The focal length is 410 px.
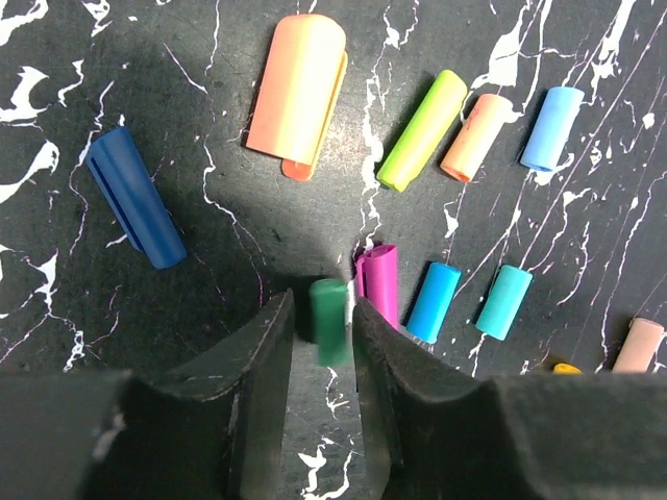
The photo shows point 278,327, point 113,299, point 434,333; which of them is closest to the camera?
point 278,327

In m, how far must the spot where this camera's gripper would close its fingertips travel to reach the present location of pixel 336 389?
0.042

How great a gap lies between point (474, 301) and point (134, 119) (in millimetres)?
145

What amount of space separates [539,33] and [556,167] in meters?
0.052

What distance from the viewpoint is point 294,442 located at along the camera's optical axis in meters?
0.169

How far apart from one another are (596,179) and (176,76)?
172 millimetres

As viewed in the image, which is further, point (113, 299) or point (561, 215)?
point (561, 215)

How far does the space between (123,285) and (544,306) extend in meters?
0.176

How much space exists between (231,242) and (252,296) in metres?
0.021

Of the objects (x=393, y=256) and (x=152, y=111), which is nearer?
(x=152, y=111)

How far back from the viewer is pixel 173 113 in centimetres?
12.3

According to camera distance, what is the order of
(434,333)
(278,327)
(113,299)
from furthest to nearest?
(434,333)
(113,299)
(278,327)

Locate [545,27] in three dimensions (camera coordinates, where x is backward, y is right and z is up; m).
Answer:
(-0.149, 0.081, 0.083)

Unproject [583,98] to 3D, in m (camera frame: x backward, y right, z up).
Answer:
(-0.162, 0.103, 0.062)

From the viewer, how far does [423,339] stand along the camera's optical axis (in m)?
0.160

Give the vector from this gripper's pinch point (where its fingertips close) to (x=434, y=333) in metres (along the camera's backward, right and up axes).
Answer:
(-0.010, 0.044, -0.013)

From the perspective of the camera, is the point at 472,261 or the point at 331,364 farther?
the point at 472,261

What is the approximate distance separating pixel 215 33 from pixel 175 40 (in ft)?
0.038

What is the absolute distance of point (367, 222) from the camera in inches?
5.93

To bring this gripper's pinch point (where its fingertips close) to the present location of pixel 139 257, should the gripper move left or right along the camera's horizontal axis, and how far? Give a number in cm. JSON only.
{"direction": "left", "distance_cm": 5.9}

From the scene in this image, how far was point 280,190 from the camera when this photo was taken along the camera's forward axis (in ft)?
0.454

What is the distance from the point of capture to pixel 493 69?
0.148m

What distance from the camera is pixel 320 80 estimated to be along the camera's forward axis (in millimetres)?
112

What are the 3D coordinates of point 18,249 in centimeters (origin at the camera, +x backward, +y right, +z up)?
(-12.1, -9.2, 0.1)

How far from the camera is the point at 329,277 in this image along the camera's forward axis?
152mm

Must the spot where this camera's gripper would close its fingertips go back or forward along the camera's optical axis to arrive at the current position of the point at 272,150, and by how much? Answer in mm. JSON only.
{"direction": "back", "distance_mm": 34}

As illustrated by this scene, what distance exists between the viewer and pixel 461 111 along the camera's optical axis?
14.9 cm
